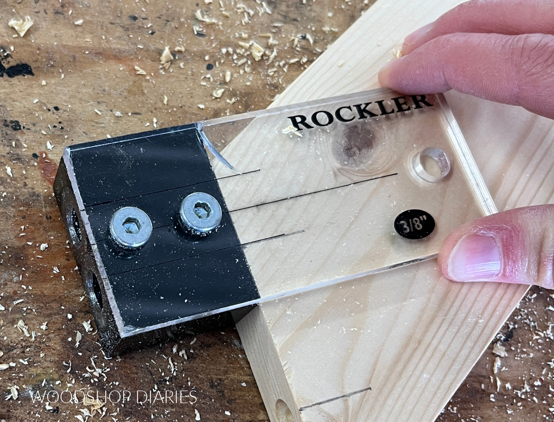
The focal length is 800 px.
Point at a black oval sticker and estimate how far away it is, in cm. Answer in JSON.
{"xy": [414, 224], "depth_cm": 25.0}
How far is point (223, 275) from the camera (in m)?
0.23
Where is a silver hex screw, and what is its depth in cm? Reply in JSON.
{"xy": [130, 227], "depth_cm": 22.8}
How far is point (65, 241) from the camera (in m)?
0.26
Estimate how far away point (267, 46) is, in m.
0.30
